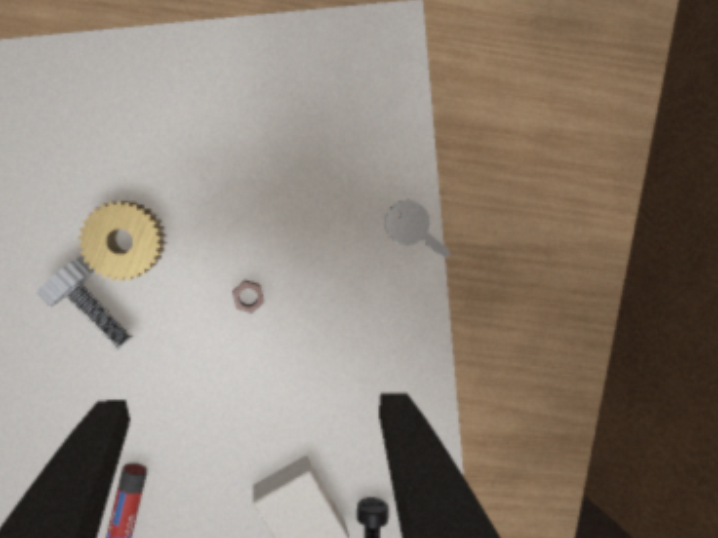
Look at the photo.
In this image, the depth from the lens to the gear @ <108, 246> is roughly 27.4 centimetres.
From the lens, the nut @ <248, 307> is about 30.2 centimetres away.
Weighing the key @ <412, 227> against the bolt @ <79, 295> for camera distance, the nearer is the bolt.
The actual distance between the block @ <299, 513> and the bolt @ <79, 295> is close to 17.0 centimetres.
